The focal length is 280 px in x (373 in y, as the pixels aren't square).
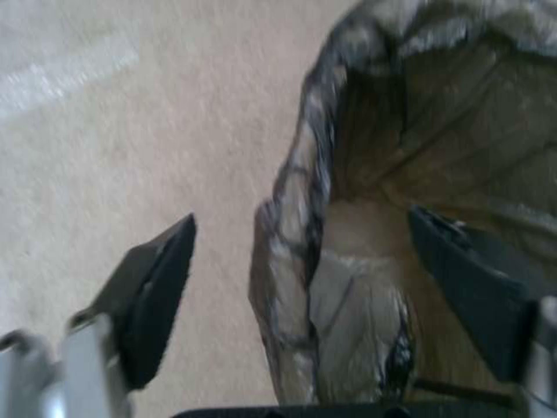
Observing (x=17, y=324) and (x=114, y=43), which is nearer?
(x=17, y=324)

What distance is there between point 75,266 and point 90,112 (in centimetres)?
14.4

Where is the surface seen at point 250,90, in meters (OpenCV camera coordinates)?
(-0.038, -0.128, 0.398)

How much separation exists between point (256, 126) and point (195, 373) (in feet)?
0.767

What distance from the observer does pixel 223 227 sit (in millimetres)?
329

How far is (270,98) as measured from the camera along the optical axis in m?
0.400

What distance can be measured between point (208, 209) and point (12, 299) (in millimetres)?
193

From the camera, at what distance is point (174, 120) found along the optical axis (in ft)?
1.181

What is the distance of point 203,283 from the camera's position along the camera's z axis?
0.306 metres

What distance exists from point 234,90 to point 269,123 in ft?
0.200

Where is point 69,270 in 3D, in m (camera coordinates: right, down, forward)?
(-0.209, 0.043, 0.283)

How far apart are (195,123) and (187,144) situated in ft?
0.087

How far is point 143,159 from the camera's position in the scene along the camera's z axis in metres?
0.335

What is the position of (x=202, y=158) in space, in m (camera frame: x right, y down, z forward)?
(-0.093, -0.050, 0.351)

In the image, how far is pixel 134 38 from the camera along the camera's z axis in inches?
15.24

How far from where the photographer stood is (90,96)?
0.346 metres

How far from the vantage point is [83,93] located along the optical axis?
0.346 m

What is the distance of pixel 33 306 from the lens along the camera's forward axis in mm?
268

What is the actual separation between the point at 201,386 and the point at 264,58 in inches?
13.27

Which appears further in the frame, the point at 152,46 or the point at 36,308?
the point at 152,46
